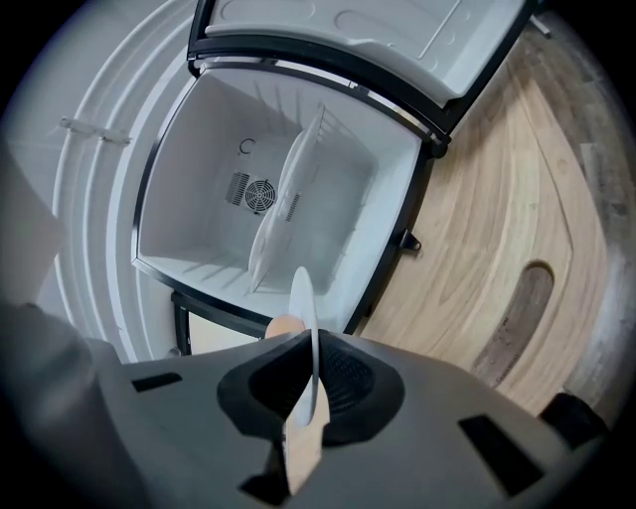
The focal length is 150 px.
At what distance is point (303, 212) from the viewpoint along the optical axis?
1.309 feet

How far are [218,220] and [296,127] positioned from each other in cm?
31.7

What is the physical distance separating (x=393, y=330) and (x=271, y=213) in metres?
0.268

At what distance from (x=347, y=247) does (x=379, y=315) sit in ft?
0.551

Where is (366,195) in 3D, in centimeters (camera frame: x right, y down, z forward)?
(11.7, -14.9, 33.8)

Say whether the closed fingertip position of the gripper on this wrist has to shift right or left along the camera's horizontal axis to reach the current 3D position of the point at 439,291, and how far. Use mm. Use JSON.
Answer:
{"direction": "right", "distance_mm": 157}

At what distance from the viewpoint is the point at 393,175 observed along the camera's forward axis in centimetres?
24.2

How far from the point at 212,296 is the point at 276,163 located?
1.169 feet

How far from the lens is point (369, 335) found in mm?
248

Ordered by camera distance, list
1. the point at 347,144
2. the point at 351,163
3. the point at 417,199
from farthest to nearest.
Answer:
the point at 351,163 > the point at 347,144 > the point at 417,199

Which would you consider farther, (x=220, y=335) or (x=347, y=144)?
(x=220, y=335)

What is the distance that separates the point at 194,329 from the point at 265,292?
1.456 meters

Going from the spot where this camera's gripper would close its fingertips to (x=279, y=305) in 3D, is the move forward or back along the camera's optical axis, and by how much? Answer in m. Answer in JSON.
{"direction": "forward", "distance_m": 0.149}

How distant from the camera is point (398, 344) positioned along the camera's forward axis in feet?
0.588

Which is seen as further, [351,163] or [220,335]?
[220,335]

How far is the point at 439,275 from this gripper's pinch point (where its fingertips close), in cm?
17.3

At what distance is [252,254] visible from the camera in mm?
234

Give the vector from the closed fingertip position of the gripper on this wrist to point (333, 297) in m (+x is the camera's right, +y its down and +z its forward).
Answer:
(0.042, 0.037, 0.216)

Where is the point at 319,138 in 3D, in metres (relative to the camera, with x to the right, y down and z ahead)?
(0.005, -0.279, 0.301)

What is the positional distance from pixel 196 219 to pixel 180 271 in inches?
7.13

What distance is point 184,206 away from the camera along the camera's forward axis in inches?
10.38

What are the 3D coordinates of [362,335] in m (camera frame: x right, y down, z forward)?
(0.087, 0.153, 0.267)

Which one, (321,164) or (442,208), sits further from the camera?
(321,164)

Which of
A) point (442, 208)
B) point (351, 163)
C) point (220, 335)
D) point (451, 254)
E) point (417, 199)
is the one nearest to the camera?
point (451, 254)

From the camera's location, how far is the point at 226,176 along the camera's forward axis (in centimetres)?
35.2

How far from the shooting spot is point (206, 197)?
333 millimetres

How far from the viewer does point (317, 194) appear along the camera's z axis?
1.282 feet
